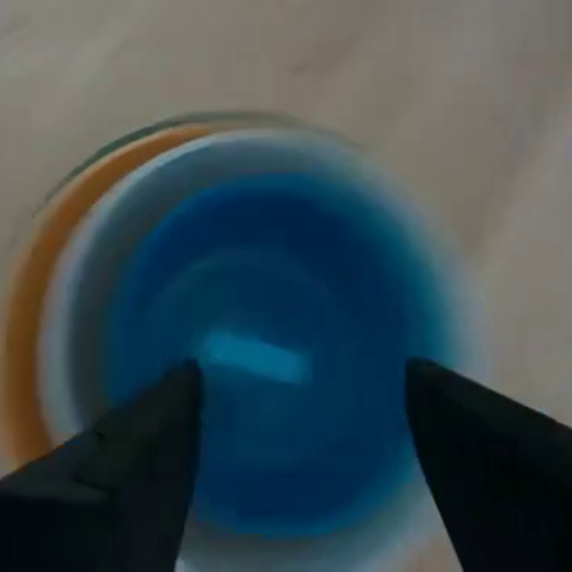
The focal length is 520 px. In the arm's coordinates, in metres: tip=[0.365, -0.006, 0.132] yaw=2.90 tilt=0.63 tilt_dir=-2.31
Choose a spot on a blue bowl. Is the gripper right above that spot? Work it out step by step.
Blue bowl: at (277, 343)
Going straight down, the gripper lands at: (191, 387)
Offset right in the image ≈ 0.026 m
Offset up in the image ≈ 0.018 m
Image right, in the arm's axes = (cos(yaw), sin(yaw)) = (cos(2.90), sin(2.90)) = (-0.971, 0.239)
Image up, in the arm's axes = (-sin(yaw), cos(yaw)) = (-0.239, -0.971)
Move = offset right · image right + offset up · image up = 0.026 · (-0.971, 0.239) + 0.018 · (-0.239, -0.971) = (-0.030, -0.011) m
Target = tip + move = (0.365, -0.006) + (-0.030, -0.011) = (0.335, -0.017) m
Length of the move = √((-0.030)² + (-0.011)²) = 0.032 m
Lined up (within 0.02 m)? 0.032 ≥ 0.02, so no
